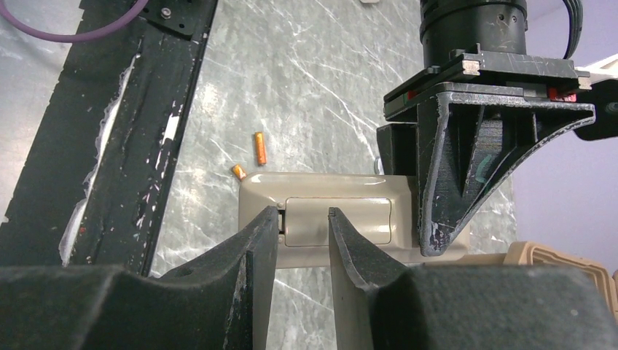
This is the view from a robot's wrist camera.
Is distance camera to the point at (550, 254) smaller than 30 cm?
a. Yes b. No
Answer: b. No
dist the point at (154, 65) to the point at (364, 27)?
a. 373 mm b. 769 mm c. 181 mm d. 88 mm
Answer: a. 373 mm
